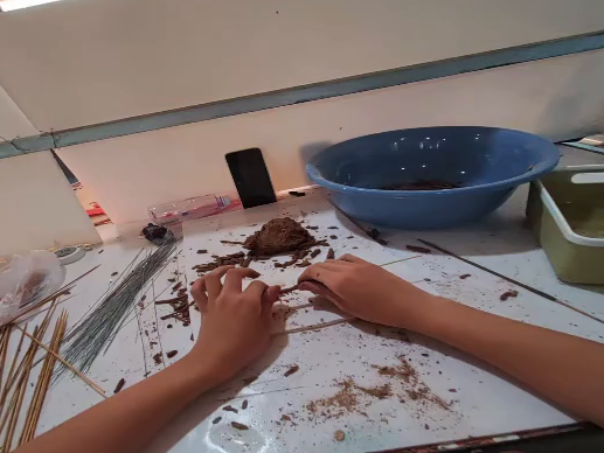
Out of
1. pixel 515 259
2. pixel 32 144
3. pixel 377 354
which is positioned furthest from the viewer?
pixel 32 144

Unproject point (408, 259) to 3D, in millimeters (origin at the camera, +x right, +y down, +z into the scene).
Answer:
(156, 69, 560)

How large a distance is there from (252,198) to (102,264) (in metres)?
0.37

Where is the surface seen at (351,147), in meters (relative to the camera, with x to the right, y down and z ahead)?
(0.093, -0.205, 0.763)

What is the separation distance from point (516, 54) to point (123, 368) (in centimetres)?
90.8

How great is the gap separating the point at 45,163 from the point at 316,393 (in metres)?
0.76

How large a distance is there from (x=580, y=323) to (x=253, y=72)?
0.67 metres

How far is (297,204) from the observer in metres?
0.81

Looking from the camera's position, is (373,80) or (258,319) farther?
(373,80)

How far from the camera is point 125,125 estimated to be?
66.9cm

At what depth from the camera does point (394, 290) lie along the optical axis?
0.40 m

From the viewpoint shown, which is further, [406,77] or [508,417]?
[406,77]

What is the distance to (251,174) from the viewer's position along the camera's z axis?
0.80 m

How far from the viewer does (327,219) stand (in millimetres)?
716

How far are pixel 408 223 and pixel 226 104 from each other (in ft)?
1.43

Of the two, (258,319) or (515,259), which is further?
(515,259)

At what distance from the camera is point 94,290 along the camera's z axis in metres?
0.59

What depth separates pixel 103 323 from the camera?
1.633 feet

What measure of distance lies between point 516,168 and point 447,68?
25.9 cm

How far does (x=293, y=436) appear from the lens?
0.31 meters

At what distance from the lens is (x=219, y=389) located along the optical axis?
356mm

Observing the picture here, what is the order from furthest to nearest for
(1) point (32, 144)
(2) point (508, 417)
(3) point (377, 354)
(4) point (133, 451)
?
1. (1) point (32, 144)
2. (3) point (377, 354)
3. (2) point (508, 417)
4. (4) point (133, 451)

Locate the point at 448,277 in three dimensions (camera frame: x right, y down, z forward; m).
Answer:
(0.197, 0.096, 0.513)
